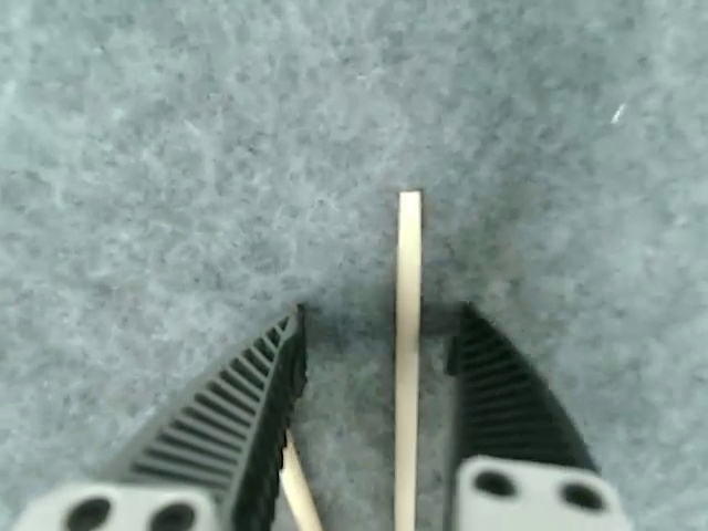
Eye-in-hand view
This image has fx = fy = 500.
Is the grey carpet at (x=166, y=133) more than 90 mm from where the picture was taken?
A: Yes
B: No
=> A: Yes
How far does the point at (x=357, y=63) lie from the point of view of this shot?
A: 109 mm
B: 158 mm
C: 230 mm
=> A: 109 mm
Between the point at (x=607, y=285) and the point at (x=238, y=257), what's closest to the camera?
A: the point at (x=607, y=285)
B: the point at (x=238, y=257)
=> B: the point at (x=238, y=257)
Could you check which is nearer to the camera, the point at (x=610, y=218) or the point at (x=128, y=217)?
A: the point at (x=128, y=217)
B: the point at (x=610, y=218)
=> A: the point at (x=128, y=217)
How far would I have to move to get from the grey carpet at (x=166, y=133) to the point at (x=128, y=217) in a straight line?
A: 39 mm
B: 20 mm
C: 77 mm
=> B: 20 mm
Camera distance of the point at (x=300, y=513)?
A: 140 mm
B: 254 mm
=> A: 140 mm
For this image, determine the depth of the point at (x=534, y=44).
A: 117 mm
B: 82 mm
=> A: 117 mm
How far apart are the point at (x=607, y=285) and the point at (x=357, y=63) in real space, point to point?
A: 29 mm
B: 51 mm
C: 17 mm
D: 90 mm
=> D: 90 mm
